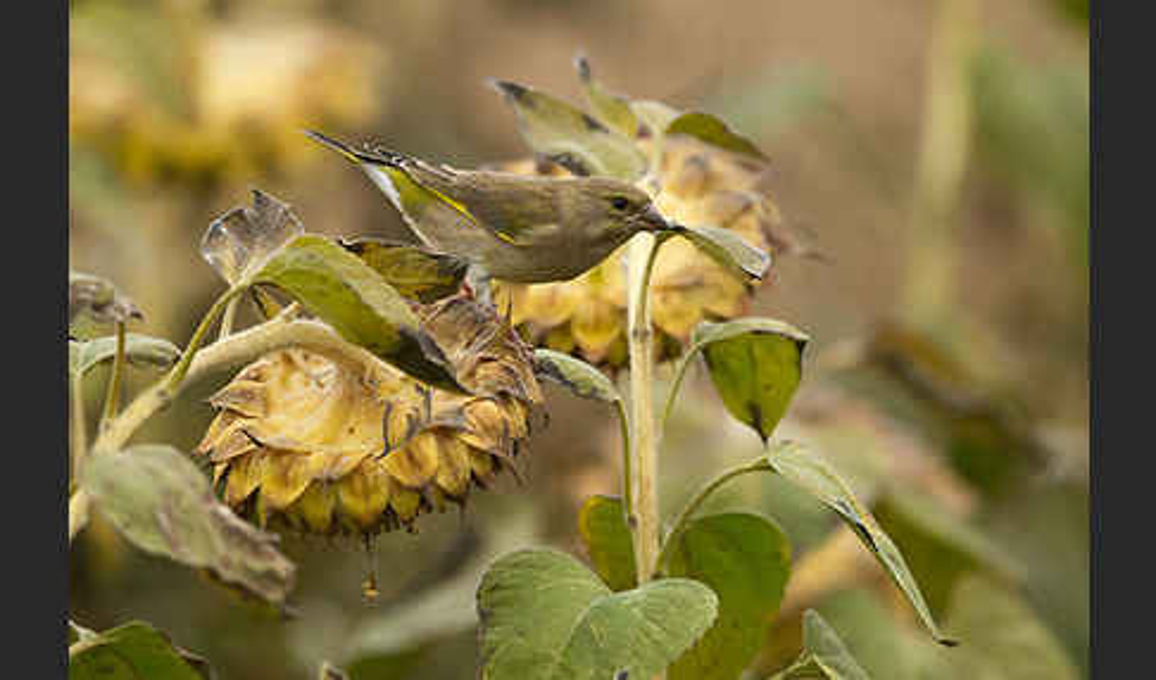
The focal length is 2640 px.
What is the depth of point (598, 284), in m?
1.157
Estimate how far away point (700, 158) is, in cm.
119.2
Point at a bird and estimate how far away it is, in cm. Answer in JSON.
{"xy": [505, 212], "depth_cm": 105.1}
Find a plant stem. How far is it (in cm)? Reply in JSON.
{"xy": [643, 410], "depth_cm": 104.4}
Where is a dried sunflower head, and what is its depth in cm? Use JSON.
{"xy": [372, 431], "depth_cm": 96.6}
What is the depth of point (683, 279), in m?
1.169
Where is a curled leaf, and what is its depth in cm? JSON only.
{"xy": [184, 519], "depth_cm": 84.8}
